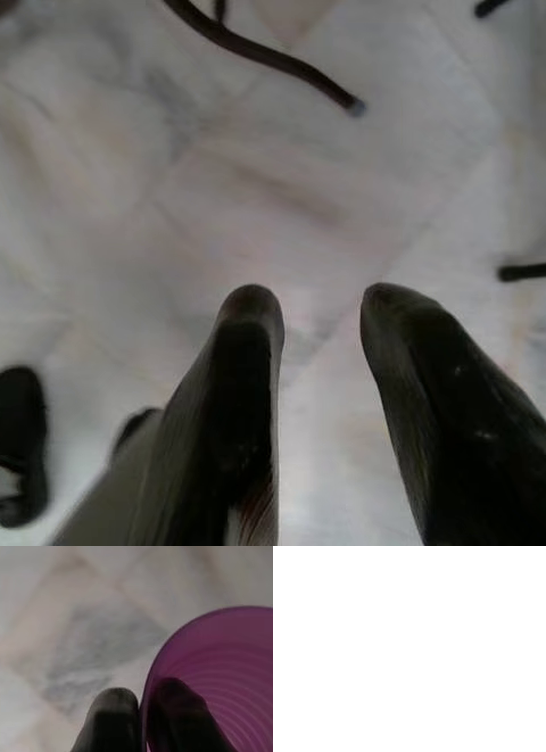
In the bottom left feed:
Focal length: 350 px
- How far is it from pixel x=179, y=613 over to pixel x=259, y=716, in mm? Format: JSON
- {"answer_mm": 557}
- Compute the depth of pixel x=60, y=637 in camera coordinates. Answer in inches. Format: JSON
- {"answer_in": 27.3}
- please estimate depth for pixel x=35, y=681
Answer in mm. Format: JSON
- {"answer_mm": 681}
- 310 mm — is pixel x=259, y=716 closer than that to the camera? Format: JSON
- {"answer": true}
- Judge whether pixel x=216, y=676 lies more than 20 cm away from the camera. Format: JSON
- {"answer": false}
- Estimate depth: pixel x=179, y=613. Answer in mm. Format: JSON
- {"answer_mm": 683}
